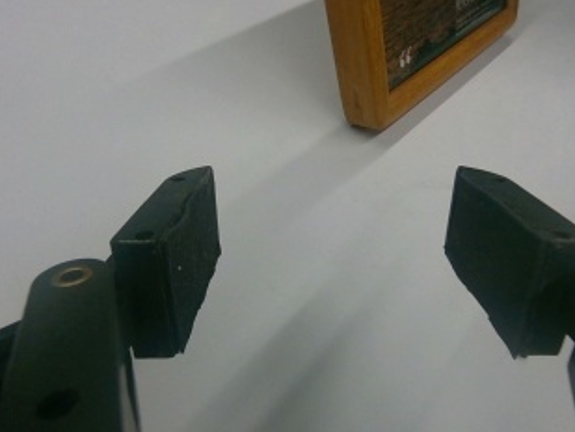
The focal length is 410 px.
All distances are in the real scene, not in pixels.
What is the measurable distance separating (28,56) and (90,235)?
0.123 metres

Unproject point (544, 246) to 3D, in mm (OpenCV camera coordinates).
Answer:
(46, 5, 69)

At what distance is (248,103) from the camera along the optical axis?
0.209 meters

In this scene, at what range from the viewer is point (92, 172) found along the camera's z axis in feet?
0.565

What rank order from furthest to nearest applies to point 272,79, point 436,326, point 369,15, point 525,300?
point 272,79
point 369,15
point 436,326
point 525,300

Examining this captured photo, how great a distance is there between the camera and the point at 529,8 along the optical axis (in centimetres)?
31.4

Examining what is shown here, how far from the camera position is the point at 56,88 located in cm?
20.1

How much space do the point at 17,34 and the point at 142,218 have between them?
0.681 feet

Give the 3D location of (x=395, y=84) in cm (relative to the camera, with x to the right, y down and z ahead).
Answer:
(5.3, -6.5, 19.6)

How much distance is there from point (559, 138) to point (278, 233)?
0.173 metres

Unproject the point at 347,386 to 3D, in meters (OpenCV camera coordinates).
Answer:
(0.019, 0.055, 0.130)

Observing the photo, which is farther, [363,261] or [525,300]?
[363,261]

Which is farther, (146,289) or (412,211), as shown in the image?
(412,211)

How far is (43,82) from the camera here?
7.99 inches

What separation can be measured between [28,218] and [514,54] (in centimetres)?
29.9

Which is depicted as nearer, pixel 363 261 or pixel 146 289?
pixel 146 289

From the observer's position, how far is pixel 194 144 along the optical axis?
0.188 metres

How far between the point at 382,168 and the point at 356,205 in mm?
28

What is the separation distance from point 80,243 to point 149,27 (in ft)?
0.495

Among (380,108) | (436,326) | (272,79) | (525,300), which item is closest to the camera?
(525,300)

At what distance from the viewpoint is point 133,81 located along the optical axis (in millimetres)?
210

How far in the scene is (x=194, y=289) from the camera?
91 millimetres

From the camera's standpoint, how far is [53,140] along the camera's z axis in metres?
0.181
